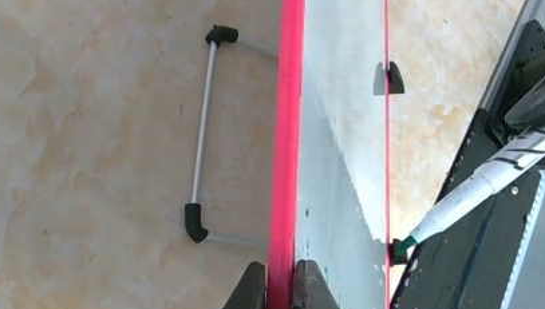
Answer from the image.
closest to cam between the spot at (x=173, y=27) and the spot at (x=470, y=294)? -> The spot at (x=173, y=27) is nearer the lens.
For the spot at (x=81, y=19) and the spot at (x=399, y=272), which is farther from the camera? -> The farther one is the spot at (x=399, y=272).
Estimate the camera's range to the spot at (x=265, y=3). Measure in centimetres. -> Roughly 46.0 centimeters from the viewpoint.
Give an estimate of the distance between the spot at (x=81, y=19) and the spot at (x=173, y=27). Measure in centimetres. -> roughly 6.4 centimeters
